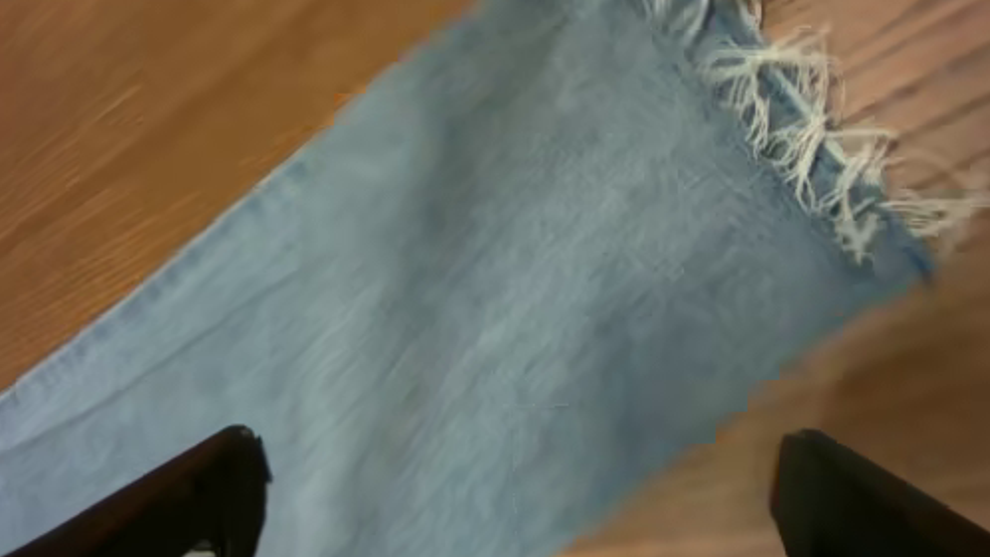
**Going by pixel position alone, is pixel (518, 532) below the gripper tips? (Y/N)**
Y

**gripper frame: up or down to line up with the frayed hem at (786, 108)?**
up

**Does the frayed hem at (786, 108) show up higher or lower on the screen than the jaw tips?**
higher

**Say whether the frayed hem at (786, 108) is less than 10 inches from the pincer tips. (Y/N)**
Y

